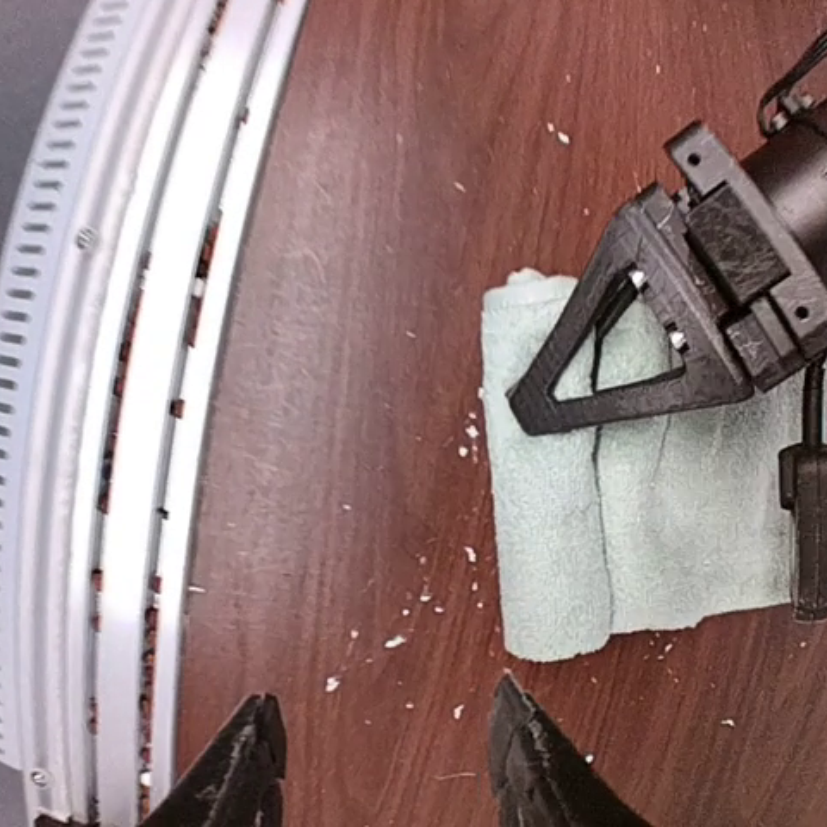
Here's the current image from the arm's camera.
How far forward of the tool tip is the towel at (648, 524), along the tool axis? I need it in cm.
~9.8 centimetres
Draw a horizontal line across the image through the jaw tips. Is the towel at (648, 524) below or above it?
above
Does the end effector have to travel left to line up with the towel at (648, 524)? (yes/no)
no
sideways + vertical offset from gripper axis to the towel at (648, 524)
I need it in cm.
right by 9.5 centimetres; down by 2.8 centimetres
